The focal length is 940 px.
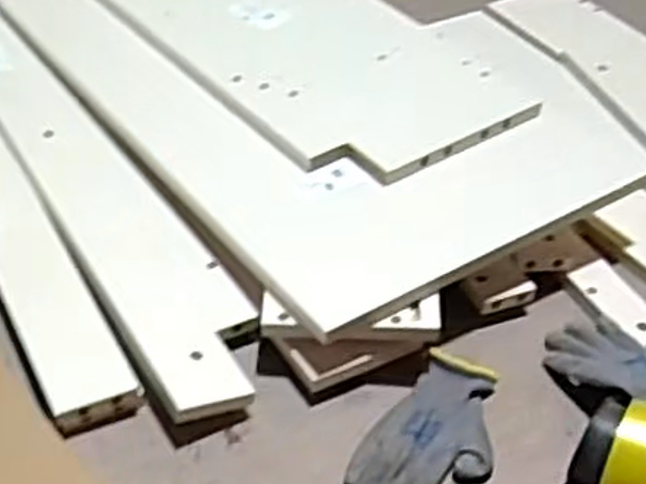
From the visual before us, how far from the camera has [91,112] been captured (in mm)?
1119

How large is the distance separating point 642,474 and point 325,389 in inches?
10.99

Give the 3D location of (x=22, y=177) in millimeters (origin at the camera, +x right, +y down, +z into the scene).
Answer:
(-332, -70, 1028)

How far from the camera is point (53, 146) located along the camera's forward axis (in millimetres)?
1067

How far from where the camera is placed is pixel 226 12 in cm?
124.1

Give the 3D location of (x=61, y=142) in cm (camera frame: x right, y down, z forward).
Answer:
(-29.9, -11.1, 107.3)

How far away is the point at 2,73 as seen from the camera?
3.834 feet

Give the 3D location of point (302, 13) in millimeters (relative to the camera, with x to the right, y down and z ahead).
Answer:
(-31, -275, 1216)

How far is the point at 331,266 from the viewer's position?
916 mm

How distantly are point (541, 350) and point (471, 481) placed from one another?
19.1 centimetres

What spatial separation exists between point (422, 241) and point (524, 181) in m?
0.137

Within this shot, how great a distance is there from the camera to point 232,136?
3.474 feet

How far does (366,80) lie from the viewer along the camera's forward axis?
1.105 m

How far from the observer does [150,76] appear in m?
1.156

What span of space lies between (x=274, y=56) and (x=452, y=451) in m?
0.546

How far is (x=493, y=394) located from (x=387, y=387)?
0.326ft

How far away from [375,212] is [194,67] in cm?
32.8

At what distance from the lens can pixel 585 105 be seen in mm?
1092
